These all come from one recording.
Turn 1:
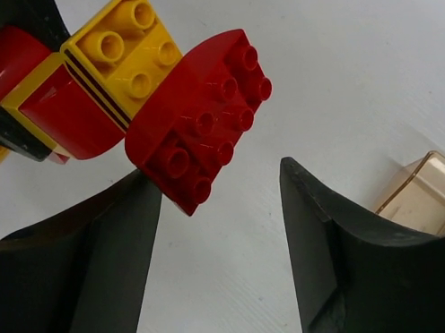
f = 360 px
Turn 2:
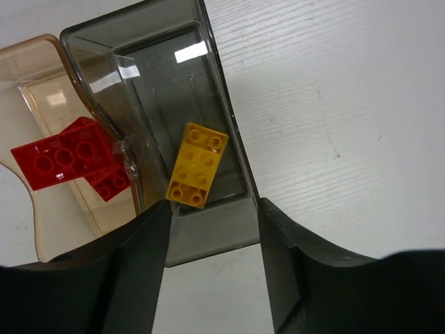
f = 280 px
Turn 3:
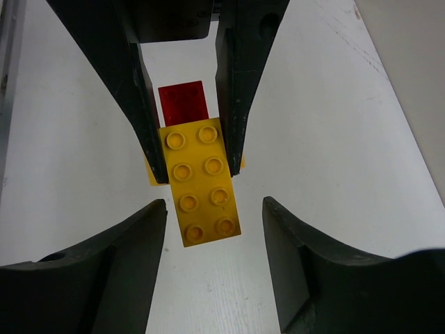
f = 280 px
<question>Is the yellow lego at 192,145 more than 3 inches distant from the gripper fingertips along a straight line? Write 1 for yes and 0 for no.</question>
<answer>0</answer>
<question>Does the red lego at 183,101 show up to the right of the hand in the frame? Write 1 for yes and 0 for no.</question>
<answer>0</answer>
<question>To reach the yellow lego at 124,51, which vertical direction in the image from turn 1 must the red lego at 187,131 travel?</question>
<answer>up</answer>
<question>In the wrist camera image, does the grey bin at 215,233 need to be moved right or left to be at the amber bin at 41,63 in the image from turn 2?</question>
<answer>left</answer>
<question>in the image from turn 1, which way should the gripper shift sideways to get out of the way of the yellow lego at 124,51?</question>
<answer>right</answer>
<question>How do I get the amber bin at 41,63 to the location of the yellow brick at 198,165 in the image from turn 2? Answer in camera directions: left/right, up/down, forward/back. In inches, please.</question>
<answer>right by 4.1 inches, down by 2.7 inches, forward by 0.8 inches</answer>
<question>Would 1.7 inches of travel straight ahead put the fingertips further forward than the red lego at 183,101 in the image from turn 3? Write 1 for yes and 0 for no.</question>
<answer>0</answer>
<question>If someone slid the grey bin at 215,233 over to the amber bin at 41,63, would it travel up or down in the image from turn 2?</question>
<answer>up</answer>
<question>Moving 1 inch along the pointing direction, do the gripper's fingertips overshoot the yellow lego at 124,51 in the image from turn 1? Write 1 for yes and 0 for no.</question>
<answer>1</answer>
